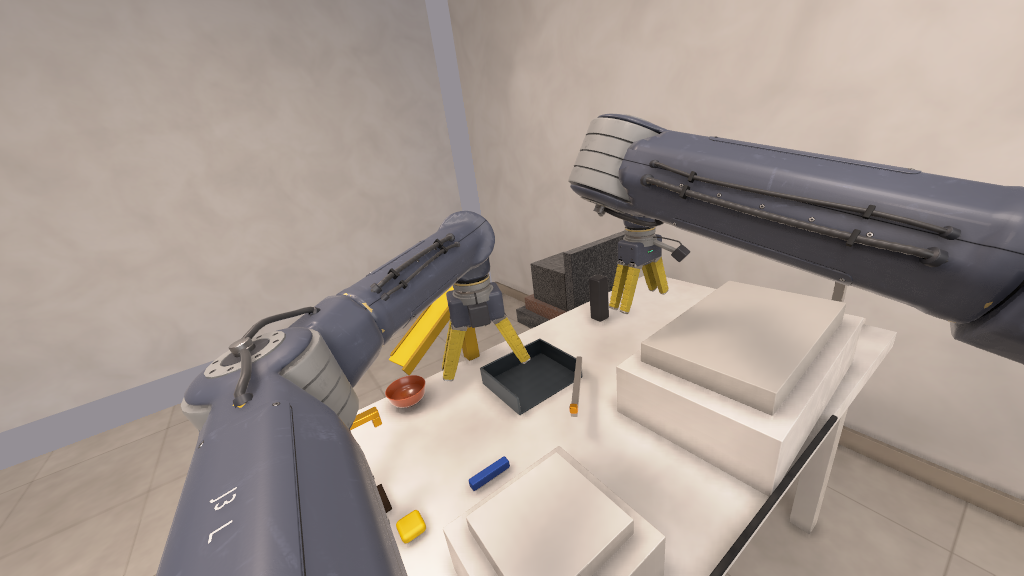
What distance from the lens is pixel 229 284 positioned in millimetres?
3092

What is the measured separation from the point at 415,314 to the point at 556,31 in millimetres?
2389

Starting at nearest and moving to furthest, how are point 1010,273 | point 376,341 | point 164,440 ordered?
point 1010,273, point 376,341, point 164,440

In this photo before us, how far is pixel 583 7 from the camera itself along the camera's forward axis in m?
2.004

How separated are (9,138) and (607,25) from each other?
12.056 feet

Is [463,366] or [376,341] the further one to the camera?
[463,366]

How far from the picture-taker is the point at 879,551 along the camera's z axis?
123.2 cm

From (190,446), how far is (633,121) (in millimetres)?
2918

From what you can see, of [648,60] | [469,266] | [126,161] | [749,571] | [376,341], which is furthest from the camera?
[126,161]

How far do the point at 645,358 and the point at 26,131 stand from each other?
3.849 meters

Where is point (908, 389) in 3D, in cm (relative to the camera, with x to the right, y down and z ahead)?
(151.3, 38.7, 139.5)

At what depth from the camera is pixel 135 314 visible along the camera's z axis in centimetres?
279.9

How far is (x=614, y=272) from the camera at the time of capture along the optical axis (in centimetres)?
176.0

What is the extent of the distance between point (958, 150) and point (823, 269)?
1.439 metres

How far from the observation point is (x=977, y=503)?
131.9 cm

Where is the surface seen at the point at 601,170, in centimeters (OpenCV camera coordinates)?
(10.1, -13.2, 41.2)

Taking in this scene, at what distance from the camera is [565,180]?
2535 mm

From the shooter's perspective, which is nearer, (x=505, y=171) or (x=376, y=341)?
(x=376, y=341)

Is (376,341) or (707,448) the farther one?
(707,448)

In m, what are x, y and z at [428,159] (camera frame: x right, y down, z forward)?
(-0.870, -1.340, 3.809)

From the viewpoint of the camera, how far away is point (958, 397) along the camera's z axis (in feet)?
4.234

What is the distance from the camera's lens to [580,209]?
98.62 inches

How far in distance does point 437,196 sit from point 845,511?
12.405ft
